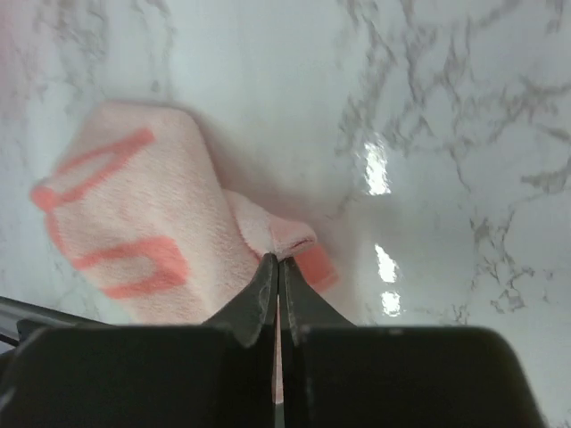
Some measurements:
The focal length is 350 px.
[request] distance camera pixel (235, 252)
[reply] Pixel (235, 252) sits about 17.5 cm away.
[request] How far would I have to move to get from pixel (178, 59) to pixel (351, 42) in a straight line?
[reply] Around 12.0 cm, point to point.
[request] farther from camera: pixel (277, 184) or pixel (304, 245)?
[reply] Pixel (277, 184).
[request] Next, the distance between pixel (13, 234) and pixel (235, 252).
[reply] 41.2 cm or so.
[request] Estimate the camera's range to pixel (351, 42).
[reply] It's 16.4 cm away.
